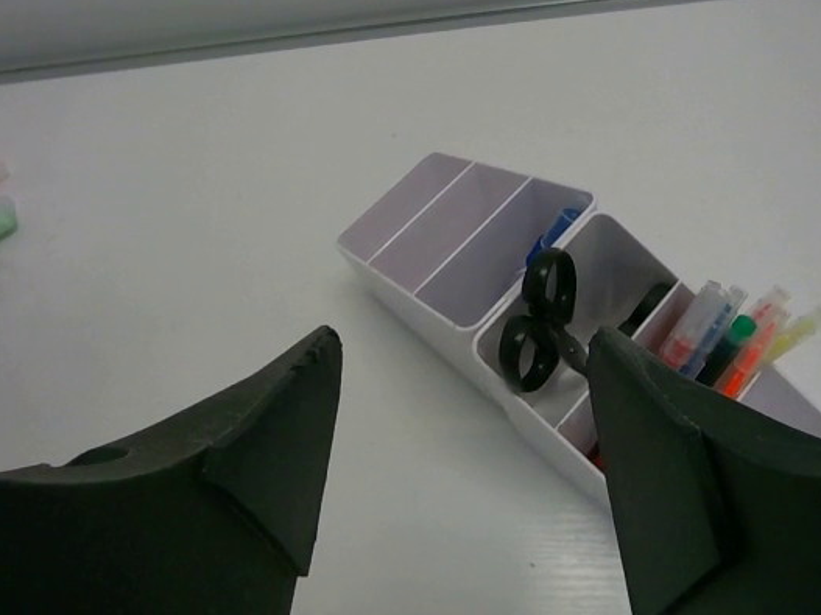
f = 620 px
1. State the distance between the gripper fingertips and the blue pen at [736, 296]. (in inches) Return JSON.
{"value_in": 6.6}
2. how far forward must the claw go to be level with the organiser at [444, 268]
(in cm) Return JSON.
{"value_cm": 12.1}
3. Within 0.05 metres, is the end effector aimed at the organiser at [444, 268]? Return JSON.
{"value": false}
